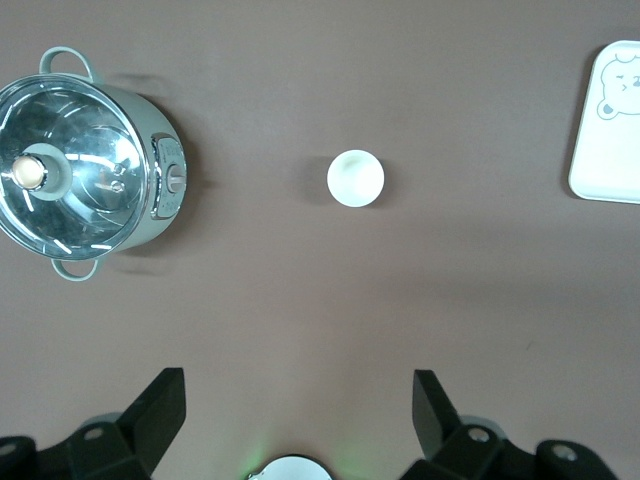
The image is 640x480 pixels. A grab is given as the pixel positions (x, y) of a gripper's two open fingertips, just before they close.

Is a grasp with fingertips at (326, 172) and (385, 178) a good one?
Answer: Yes

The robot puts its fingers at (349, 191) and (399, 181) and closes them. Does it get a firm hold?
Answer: No

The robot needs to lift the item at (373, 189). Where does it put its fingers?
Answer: [[325, 184], [386, 170]]

